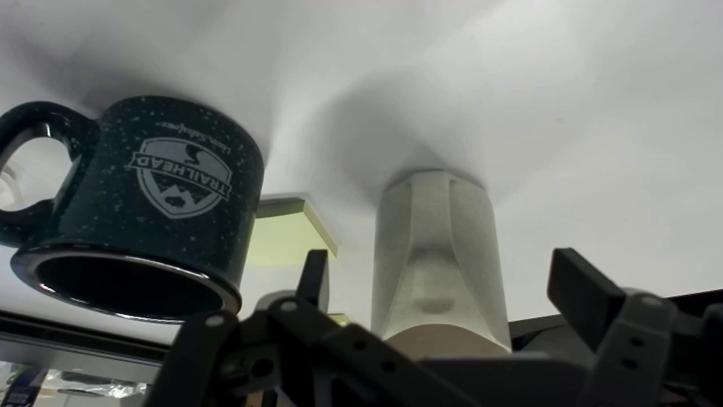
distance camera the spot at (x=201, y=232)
Close to 18.8 cm.

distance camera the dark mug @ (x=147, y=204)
Close to 18.0 cm.

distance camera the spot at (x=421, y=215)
Close to 22.9 cm.

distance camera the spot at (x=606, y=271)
Close to 37.5 cm.

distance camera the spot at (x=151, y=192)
Close to 18.3 cm.

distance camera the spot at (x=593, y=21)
Close to 16.8 cm.

